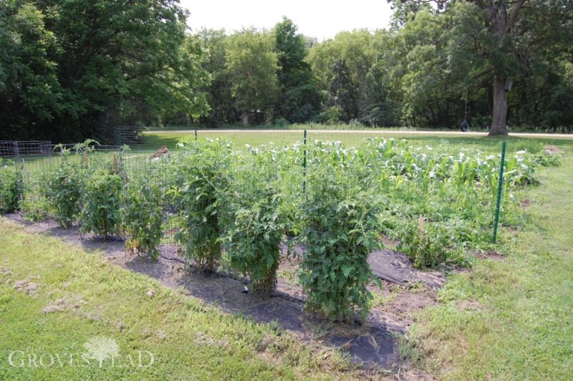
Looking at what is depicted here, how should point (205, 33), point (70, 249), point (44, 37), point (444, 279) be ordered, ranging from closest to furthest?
point (444, 279), point (70, 249), point (44, 37), point (205, 33)

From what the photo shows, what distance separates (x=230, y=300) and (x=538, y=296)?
2975mm

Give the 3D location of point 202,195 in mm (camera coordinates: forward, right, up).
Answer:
(4109, -850, -47)

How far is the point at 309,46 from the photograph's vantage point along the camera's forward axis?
63906 millimetres

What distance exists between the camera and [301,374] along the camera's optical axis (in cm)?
283

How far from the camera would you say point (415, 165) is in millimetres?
7809

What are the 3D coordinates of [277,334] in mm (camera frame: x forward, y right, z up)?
(3314, -73, -1175)

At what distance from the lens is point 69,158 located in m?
6.42

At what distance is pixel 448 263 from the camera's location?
16.1ft

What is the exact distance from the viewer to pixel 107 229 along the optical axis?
18.3ft

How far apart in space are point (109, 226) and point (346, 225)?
12.1ft

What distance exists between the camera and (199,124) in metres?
47.2

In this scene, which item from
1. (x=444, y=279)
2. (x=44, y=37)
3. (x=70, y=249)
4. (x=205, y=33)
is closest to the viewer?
(x=444, y=279)

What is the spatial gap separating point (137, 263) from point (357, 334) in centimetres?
287

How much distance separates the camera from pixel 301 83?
46.3 meters

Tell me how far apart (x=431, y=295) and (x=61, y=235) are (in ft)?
16.9

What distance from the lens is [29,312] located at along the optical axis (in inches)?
144

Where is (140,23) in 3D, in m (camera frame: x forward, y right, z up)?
(20.23, -7.28, 8.28)

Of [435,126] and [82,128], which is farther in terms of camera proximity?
[435,126]

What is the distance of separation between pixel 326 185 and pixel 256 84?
3969 cm

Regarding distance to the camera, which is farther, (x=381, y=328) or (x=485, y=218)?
(x=485, y=218)

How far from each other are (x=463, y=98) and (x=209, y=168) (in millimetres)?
24705

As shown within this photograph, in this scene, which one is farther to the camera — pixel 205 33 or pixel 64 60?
pixel 205 33
